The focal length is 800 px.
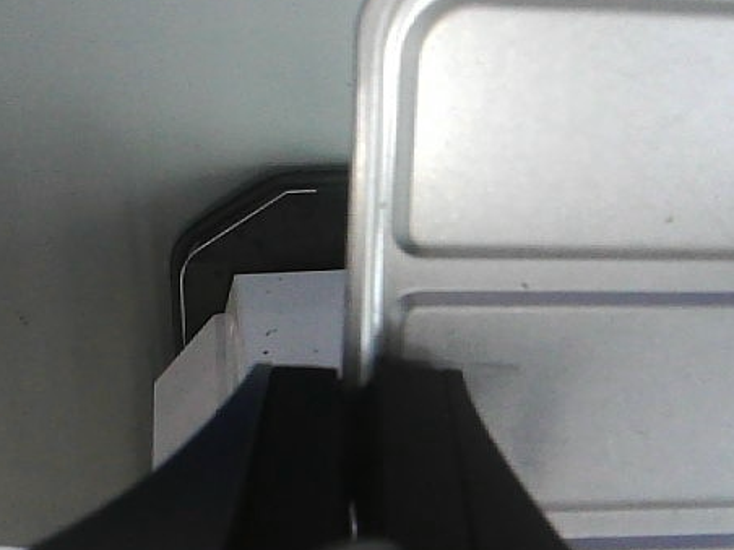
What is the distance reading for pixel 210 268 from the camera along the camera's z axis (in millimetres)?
886

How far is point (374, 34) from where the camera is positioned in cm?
11.0

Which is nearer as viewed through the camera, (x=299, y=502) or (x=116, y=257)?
(x=299, y=502)

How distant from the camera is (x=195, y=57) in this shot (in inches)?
35.08

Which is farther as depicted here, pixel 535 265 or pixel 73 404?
pixel 73 404

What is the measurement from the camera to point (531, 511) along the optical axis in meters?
0.087

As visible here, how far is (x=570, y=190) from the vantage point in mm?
108

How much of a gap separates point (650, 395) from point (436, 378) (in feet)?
0.106

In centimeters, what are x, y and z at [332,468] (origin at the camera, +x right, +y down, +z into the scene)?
(-0.4, 2.3, 9.7)

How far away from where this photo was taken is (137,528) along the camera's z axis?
76 millimetres

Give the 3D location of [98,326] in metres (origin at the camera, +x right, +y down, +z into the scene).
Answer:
(-0.333, 0.064, 0.992)

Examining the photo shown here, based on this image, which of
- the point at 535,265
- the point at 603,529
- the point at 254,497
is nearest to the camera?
the point at 254,497

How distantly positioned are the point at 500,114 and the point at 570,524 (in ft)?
0.293

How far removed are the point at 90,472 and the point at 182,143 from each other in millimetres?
465

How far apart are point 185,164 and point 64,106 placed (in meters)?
0.148

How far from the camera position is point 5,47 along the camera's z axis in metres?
0.887

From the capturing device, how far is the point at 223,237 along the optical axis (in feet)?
2.788

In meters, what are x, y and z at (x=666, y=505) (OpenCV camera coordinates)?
(0.049, 0.038, 0.136)

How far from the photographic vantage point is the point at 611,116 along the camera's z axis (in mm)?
106

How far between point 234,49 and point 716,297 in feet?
2.796

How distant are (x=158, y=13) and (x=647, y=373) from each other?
86.8cm

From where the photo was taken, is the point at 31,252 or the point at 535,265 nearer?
the point at 535,265

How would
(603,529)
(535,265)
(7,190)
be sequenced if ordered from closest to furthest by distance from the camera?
(535,265) < (603,529) < (7,190)
